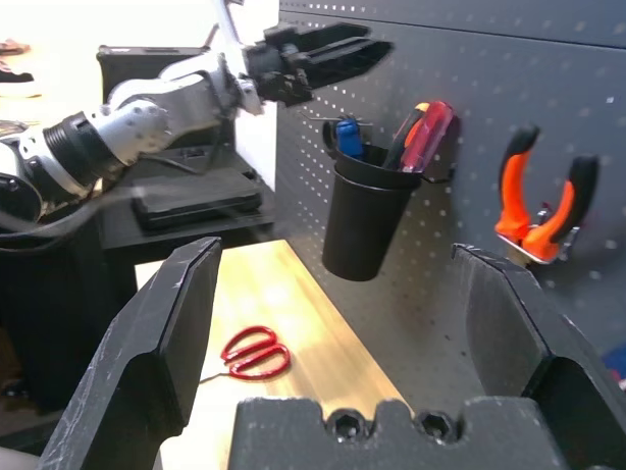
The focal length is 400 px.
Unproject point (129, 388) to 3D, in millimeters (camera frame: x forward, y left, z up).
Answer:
(73, 33, -28)

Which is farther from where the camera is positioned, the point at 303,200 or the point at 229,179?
the point at 229,179

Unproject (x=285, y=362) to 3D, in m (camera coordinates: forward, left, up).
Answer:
(0.543, 0.036, -0.171)

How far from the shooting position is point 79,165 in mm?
360

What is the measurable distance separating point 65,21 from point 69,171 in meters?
1.89

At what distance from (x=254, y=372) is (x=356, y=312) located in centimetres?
16.9

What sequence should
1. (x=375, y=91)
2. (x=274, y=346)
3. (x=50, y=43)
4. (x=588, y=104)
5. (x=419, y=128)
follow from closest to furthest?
(x=588, y=104) → (x=419, y=128) → (x=375, y=91) → (x=274, y=346) → (x=50, y=43)

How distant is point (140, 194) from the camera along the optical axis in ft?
3.57

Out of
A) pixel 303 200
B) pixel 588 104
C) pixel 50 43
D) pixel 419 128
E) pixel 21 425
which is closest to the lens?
pixel 588 104

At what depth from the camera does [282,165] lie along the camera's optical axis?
2.545 feet

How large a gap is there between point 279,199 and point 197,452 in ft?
1.65

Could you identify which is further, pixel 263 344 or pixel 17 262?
pixel 17 262

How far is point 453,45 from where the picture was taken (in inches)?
13.80

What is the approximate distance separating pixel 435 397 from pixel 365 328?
0.486ft

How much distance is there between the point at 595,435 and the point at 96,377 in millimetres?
88

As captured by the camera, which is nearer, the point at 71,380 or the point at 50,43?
the point at 71,380

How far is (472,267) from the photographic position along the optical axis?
11.3 cm

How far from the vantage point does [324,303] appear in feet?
2.19

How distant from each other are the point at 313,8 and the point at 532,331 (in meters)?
0.59

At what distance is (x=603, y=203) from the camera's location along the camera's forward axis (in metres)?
0.26

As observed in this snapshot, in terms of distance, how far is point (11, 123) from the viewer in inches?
39.38

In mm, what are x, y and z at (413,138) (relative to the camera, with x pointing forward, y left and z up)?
(359, -89, 86)

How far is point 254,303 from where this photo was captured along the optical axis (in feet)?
2.14
